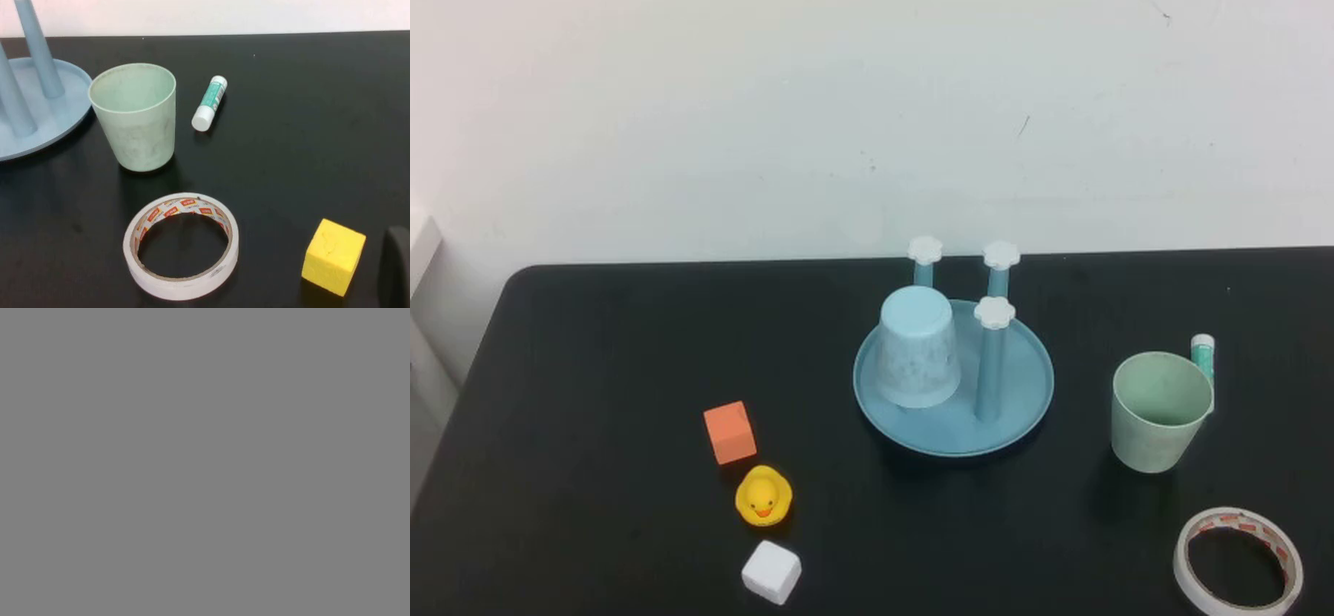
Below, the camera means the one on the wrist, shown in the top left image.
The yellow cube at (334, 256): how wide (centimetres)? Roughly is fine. 4 centimetres
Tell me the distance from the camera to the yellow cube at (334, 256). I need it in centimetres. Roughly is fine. 34 centimetres
